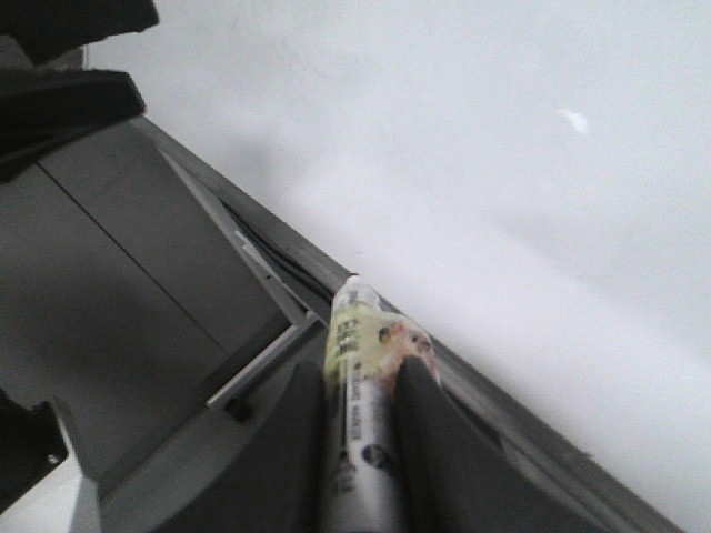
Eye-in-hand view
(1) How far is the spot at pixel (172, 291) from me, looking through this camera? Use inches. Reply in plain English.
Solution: Its depth is about 46 inches.
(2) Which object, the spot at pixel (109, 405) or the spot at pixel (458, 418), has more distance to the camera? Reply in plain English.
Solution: The spot at pixel (109, 405).
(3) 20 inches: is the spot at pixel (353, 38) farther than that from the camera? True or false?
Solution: False
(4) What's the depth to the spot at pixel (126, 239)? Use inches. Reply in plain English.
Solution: The spot at pixel (126, 239) sits about 41 inches away.
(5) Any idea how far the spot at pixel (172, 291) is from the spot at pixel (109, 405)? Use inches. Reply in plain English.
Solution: Looks like 12 inches.
